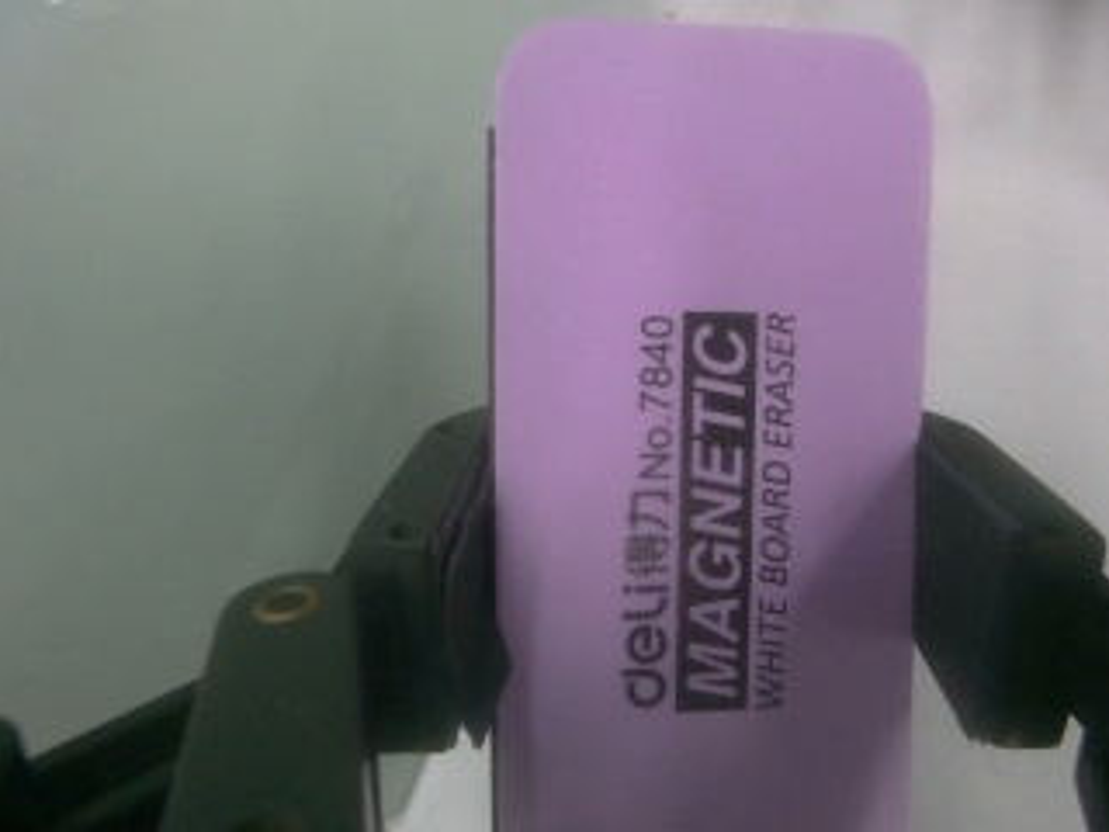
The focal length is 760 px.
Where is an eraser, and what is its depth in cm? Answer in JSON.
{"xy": [715, 150], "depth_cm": 8.3}
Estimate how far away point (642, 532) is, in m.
0.083
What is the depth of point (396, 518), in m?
0.074
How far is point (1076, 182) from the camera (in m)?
0.218
